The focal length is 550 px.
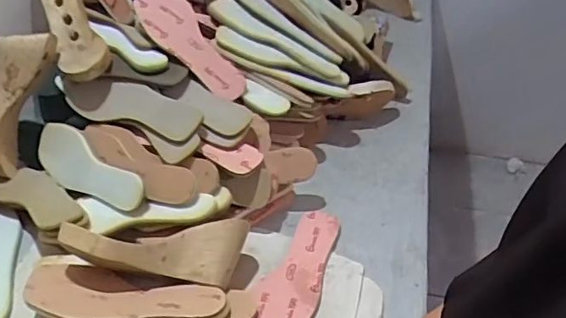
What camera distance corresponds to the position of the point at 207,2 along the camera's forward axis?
87.3 cm

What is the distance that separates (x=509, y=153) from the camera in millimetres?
1961

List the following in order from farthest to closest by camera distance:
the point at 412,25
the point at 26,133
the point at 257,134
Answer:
1. the point at 412,25
2. the point at 26,133
3. the point at 257,134

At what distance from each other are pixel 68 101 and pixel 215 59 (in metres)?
0.232

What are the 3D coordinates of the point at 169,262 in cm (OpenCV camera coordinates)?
(-13.9, 12.7, 67.2)

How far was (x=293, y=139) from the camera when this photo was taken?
35.95 inches

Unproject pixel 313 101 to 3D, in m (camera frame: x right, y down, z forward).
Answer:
(0.050, -0.093, 0.890)

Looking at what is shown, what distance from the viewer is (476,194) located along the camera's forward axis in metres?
1.874

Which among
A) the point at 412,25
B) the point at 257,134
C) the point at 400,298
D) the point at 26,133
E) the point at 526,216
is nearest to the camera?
the point at 526,216

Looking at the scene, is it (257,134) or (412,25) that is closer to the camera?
(257,134)

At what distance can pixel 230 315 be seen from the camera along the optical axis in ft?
2.170

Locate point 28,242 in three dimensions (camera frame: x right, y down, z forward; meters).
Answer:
(-0.362, 0.118, 0.781)

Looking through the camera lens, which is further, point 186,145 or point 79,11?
point 79,11

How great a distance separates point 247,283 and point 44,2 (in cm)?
54.0

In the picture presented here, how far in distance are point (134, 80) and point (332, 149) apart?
34.6 cm

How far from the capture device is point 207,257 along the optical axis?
2.225ft

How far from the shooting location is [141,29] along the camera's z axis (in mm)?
844

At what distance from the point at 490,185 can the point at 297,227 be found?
133.5cm

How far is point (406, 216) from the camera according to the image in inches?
32.24

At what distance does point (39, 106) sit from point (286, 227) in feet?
1.561

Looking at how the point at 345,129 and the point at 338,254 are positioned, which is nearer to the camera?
the point at 338,254

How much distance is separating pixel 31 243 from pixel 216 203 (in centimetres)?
27.4

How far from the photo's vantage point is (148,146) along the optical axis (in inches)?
31.09
